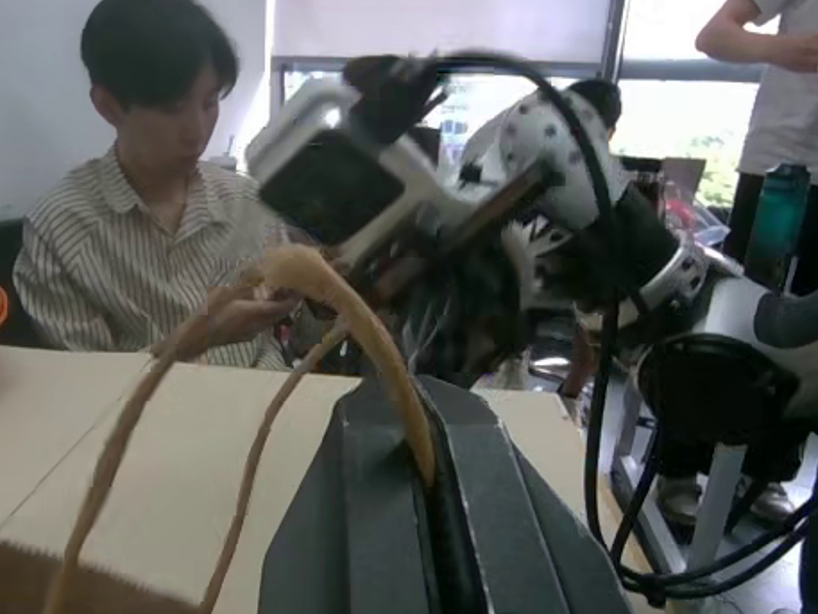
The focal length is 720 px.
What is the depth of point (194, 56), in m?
0.892
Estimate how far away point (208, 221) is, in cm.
103.0
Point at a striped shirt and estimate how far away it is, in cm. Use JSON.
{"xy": [104, 280], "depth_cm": 97.7}
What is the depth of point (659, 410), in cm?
36.7
